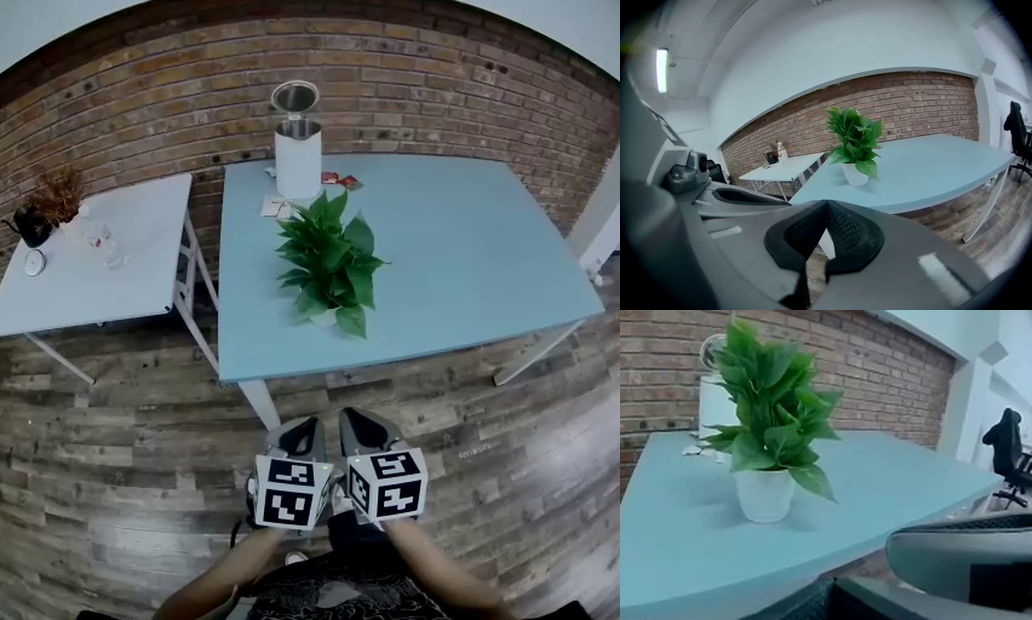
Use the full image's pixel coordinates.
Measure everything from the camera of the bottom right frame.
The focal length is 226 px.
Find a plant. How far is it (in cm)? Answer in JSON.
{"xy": [768, 411], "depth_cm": 28.4}
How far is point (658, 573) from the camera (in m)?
0.21
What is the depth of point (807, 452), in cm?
32.9
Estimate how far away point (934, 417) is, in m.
1.75
